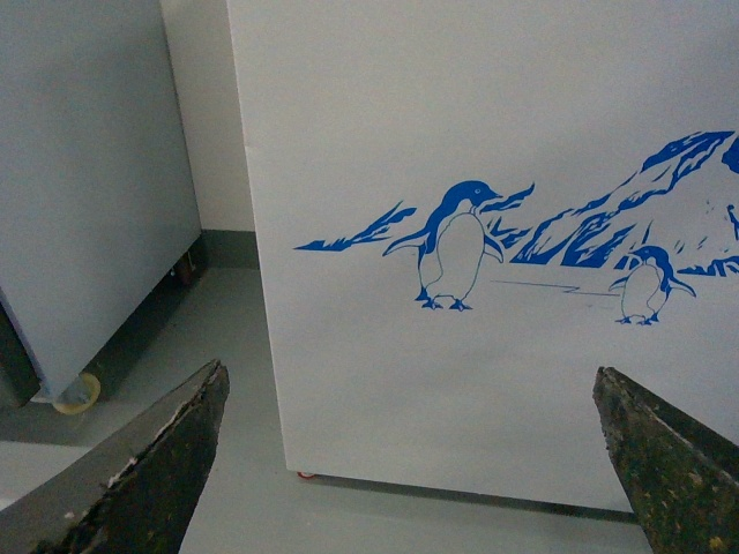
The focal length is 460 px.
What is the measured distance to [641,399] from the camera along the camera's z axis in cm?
8.6

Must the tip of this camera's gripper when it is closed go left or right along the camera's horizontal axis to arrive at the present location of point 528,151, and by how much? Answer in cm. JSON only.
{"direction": "right", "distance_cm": 11.4}

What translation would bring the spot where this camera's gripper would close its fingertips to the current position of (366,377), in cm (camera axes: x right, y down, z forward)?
(-1.2, 8.0, 39.4)

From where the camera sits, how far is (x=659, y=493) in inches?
3.16

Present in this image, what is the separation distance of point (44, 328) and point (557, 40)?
721 millimetres

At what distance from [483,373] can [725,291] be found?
220 mm

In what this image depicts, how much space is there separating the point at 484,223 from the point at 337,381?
0.778 feet

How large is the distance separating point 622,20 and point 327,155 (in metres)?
0.23

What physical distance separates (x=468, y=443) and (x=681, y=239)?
0.31 metres

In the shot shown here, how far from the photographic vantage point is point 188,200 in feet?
3.78

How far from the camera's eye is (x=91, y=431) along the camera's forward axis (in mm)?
657

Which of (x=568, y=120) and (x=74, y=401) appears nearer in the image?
(x=568, y=120)

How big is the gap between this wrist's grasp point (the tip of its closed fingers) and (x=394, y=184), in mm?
299

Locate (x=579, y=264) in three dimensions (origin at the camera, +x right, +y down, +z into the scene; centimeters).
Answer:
(17.9, -1.6, 39.2)

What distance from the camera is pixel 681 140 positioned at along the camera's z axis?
33.6 centimetres

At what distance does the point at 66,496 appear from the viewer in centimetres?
6.2

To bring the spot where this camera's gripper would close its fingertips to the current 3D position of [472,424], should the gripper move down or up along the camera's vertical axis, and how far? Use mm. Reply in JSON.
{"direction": "down", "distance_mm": 135}

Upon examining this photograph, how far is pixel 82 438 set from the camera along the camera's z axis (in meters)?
0.64

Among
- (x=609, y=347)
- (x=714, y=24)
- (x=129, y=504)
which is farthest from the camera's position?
(x=609, y=347)

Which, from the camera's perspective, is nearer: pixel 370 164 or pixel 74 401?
pixel 370 164

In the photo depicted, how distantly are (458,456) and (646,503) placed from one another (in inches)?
19.59

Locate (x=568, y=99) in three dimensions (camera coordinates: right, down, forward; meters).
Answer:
(0.145, -0.134, 0.333)

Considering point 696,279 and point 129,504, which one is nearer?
point 129,504

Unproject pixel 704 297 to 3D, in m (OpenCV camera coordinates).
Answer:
(0.287, 0.012, 0.390)

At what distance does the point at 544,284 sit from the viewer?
0.41 metres

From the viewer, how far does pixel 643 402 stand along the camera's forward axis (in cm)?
8.5

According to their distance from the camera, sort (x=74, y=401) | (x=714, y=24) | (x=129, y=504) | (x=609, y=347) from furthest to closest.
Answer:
(x=74, y=401)
(x=609, y=347)
(x=714, y=24)
(x=129, y=504)
